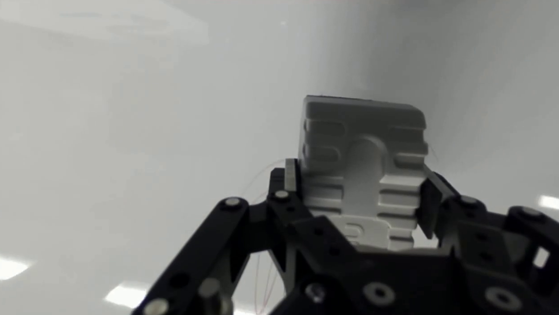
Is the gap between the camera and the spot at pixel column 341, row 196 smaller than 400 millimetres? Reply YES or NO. YES
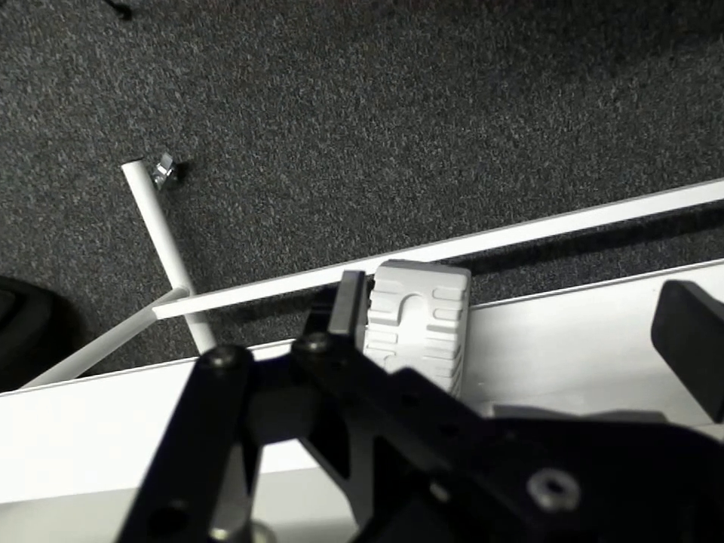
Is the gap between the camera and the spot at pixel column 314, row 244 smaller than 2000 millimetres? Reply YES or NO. YES
